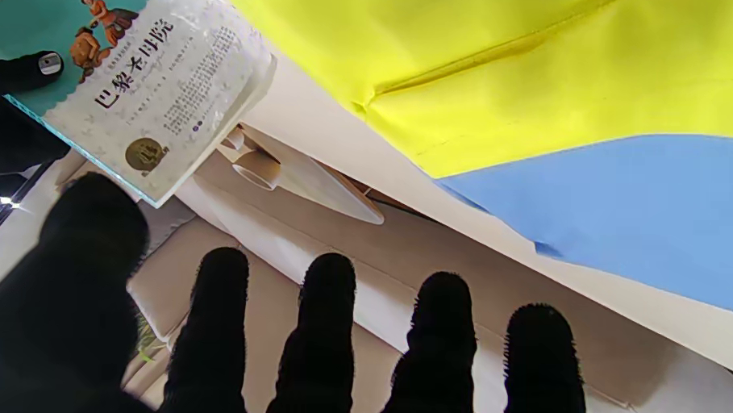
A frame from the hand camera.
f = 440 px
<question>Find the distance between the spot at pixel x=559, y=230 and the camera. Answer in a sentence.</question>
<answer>The depth is 26.9 cm.</answer>
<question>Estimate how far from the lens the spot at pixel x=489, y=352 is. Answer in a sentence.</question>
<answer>It's roughly 55.0 cm from the lens.</answer>
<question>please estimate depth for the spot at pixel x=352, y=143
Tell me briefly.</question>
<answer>Estimated at 55.7 cm.</answer>
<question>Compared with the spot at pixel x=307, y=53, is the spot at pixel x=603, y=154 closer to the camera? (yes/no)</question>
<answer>Yes</answer>
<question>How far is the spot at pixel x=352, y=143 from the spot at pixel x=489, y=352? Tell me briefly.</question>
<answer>Roughly 30.1 cm in a straight line.</answer>
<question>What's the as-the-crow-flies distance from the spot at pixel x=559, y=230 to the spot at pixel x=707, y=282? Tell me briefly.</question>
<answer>Roughly 7.0 cm.</answer>
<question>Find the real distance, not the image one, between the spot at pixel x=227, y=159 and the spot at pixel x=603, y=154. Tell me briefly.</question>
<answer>Roughly 79.2 cm.</answer>
